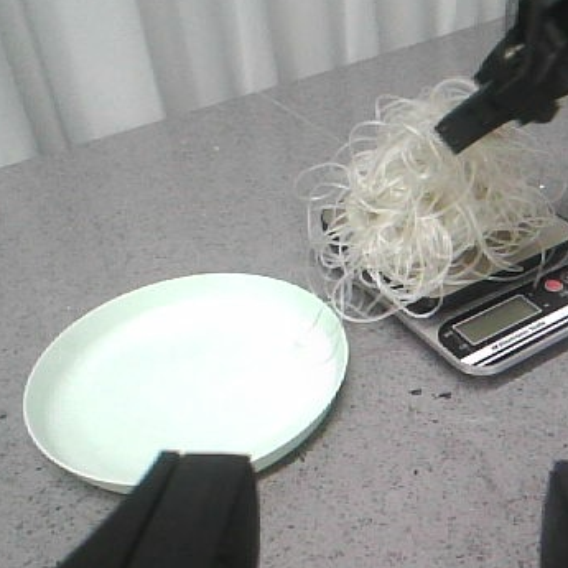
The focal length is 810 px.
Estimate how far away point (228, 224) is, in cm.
64.1
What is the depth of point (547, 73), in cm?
39.9
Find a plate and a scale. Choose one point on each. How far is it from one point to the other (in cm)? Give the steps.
Plate: pixel (208, 363), depth: about 49.5 cm
Scale: pixel (493, 321), depth: about 48.9 cm
Difference in the image plane: about 17.6 cm
Depth difference = 49.5 - 48.9 = 0.6 cm
Distance = sqrt(difference in the image plane^2 + depth difference^2) = sqrt(17.6^2 + 0.6^2) = 17.6 cm
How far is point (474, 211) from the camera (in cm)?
50.8
